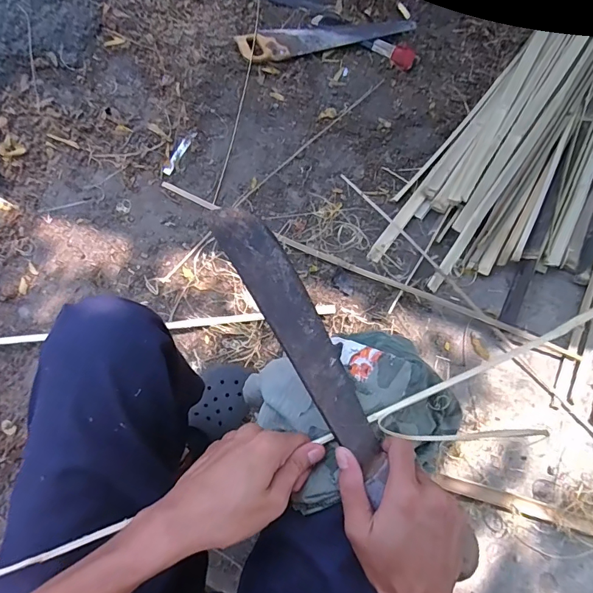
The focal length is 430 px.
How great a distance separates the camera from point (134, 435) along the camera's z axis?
1.285 ft

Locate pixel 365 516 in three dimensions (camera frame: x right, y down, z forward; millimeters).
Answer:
(57, 181, 350)

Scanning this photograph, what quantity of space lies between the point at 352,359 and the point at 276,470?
11.9 centimetres

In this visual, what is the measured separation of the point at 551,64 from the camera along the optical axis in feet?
3.87

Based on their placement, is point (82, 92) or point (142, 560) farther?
point (82, 92)

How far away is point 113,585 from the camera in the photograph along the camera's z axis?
0.29 m

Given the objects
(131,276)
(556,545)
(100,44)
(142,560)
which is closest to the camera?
(142,560)

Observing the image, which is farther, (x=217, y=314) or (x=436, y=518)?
(x=217, y=314)

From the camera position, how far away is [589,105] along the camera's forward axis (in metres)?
1.14

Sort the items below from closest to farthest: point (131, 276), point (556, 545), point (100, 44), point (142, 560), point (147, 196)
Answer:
point (142, 560), point (556, 545), point (131, 276), point (147, 196), point (100, 44)

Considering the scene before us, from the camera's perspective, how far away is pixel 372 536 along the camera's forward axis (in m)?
0.34

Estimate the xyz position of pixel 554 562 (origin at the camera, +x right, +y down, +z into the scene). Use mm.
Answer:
(465, 480, 769)

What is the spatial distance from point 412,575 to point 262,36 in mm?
1366

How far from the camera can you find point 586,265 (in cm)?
101.9

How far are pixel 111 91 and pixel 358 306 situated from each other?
0.90 metres

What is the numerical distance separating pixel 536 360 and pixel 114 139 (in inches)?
45.98

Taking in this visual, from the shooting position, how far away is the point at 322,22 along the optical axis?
129.2 centimetres

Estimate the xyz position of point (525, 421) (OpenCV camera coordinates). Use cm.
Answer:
(46.9, 25.6, 87.2)

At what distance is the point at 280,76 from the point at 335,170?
0.36 meters

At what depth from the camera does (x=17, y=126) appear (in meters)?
1.10

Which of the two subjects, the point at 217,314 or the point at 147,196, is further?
the point at 147,196

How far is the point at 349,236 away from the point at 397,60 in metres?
0.60

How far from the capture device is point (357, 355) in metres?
0.40
